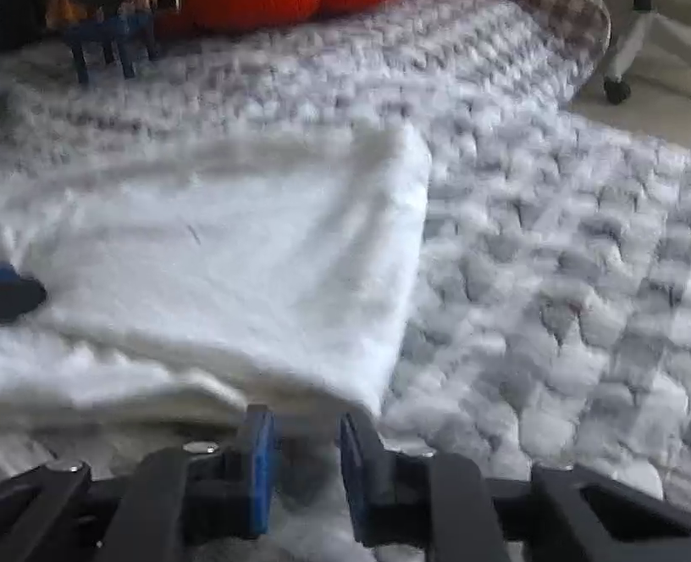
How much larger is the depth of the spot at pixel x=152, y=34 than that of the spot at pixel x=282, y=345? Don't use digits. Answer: thirty-seven centimetres
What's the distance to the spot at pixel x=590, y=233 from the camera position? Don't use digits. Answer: twenty-five centimetres
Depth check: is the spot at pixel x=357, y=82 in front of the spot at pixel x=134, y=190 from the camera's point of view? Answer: no
